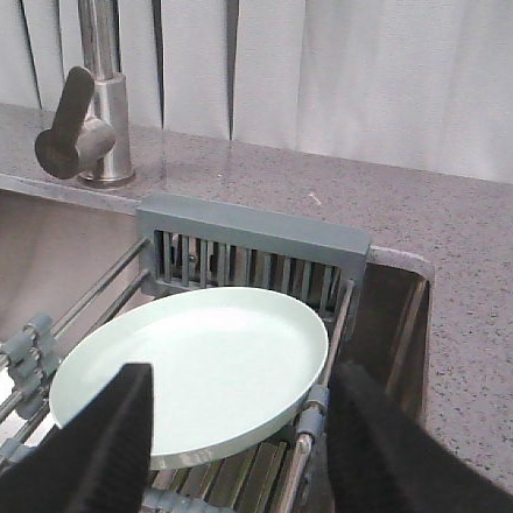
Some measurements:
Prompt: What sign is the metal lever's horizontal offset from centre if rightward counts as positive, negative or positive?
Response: negative

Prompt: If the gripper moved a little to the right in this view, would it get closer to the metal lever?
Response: no

